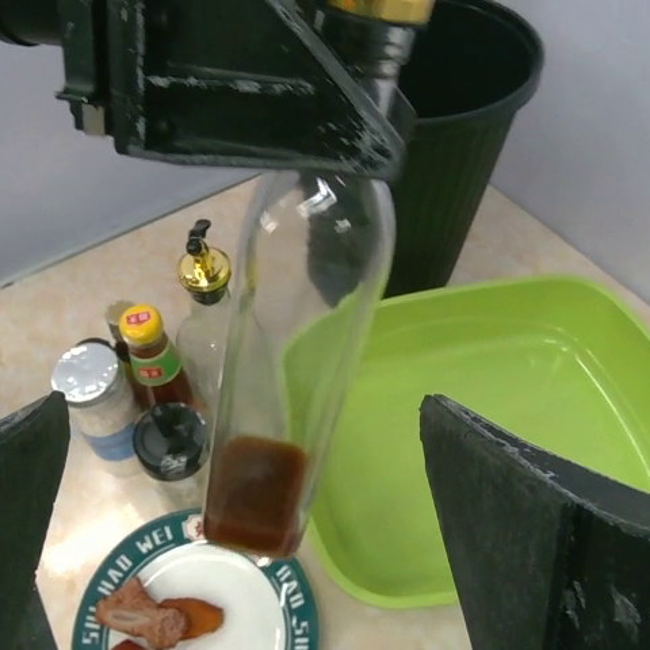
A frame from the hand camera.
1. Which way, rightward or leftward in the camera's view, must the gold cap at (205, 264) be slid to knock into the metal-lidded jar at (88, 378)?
Leftward.
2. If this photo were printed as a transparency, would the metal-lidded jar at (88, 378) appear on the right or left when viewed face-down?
Right.
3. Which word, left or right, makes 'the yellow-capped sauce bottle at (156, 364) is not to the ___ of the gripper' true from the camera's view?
Right.
